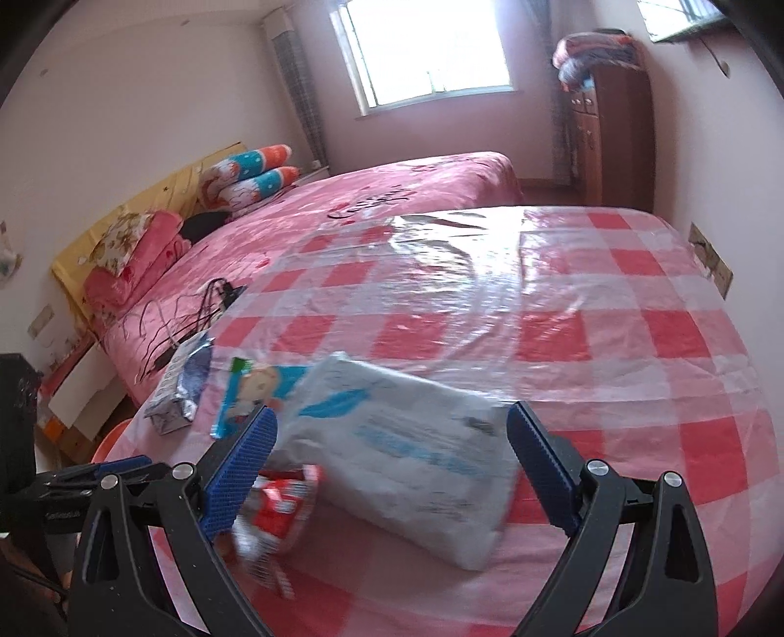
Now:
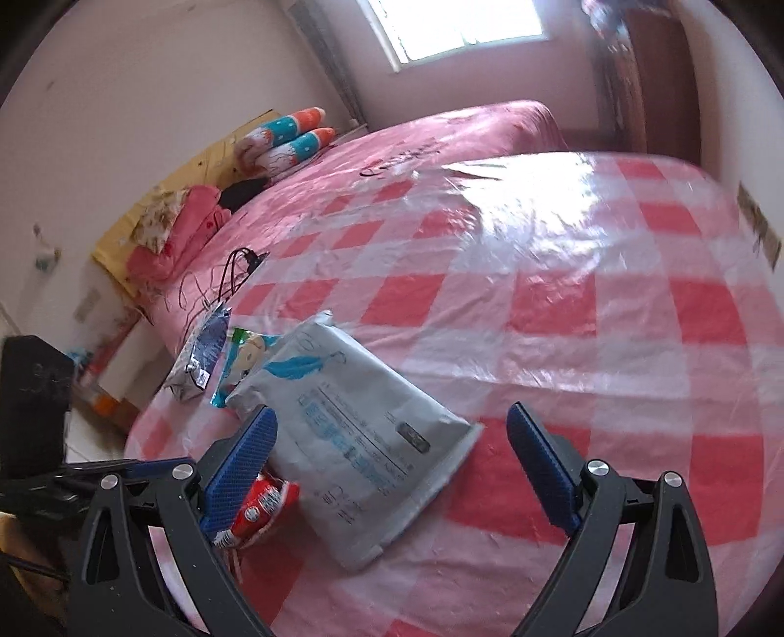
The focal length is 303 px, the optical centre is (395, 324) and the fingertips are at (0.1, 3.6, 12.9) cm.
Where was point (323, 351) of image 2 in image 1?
[364, 383]
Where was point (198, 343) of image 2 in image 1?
[185, 371]
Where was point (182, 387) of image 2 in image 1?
[165, 417]
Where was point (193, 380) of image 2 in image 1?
[181, 411]
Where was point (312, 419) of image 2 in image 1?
[382, 445]
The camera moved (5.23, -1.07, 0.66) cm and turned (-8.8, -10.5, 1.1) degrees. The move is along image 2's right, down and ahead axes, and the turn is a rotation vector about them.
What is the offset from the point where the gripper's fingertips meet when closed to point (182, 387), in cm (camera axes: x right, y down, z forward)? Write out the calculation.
In image 1: (165, 417)
Lens distortion: significant, but it mostly cancels in the depth
With the camera's turn undone = (165, 417) rotated by (8.8, 10.5, -1.1) degrees = (249, 364)
Disparity in x = 249 − 182 = 67 px
Pixels from centre = 249 − 395 = -146 px
Depth = (focal length × move right − pixels from centre × move ahead) ÷ disparity = (303 × 5.23 − (-146) × 0.66) ÷ 67 = (1584.69 − (-96.36)) ÷ 67 = 1681.05 ÷ 67 = 25.1 cm
Right of the camera ≈ -22.0 cm
Down from the camera ≈ 6.5 cm
From the fingertips = (right, down, depth) − fingertips = (-22.0, 6.5, 25.1) − (0.1, 3.6, 12.9) = (-22.1, 2.9, 12.2) cm
Between the fingers? no
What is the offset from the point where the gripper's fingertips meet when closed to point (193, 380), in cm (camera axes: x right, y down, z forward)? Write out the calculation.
In image 1: (181, 411)
Lens distortion: significant, but it mostly cancels in the depth
With the camera's turn undone = (181, 411) rotated by (8.8, 10.5, -1.1) degrees = (261, 359)
Disparity in x = 261 − 193 = 68 px
Pixels from centre = 261 − 395 = -134 px
Depth = (focal length × move right − pixels from centre × move ahead) ÷ disparity = (303 × 5.23 − (-134) × 0.66) ÷ 68 = (1584.69 − (-88.44)) ÷ 68 = 1673.13 ÷ 68 = 24.6 cm
Right of the camera ≈ -19.8 cm
Down from the camera ≈ 5.5 cm
From the fingertips = (right, down, depth) − fingertips = (-19.8, 5.5, 24.6) − (0.1, 3.6, 12.9) = (-19.9, 1.9, 11.7) cm
Between the fingers? no
